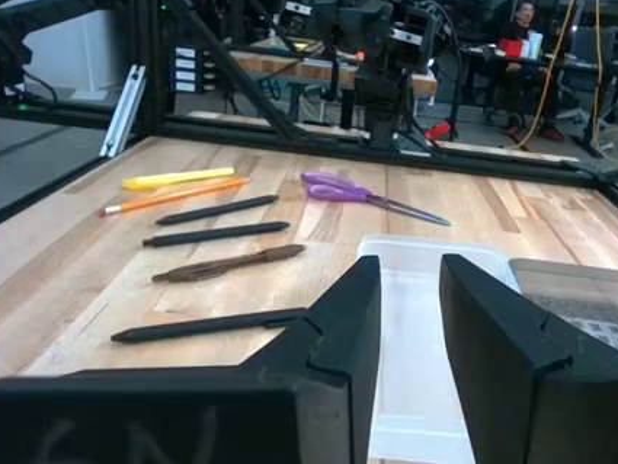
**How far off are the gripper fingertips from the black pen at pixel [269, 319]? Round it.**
27 cm

